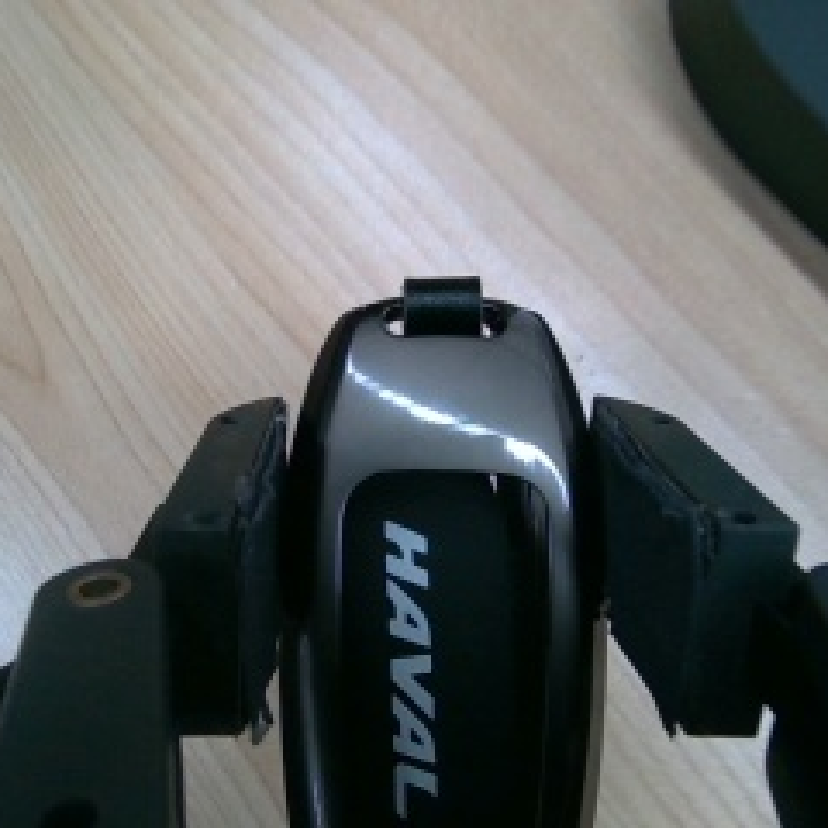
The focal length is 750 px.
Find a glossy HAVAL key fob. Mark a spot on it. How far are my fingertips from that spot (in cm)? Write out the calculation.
Where the fingertips would meet: pixel (434, 457), depth ≈ 11.2 cm
Glossy HAVAL key fob: pixel (443, 633), depth ≈ 8.1 cm
Ahead = object depth − fingertip depth = 8.1 − 11.2 = -3.1 cm
Right of the fingertips ≈ -0.1 cm
Down from the fingertips ≈ 1.7 cm
Total distance = √(ahead² + right² + down²) = √((-3.1)² + (-0.1)² + 1.7²) = 3.5 cm
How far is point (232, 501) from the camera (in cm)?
7.3
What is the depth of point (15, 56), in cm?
20.6
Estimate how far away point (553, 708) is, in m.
0.080
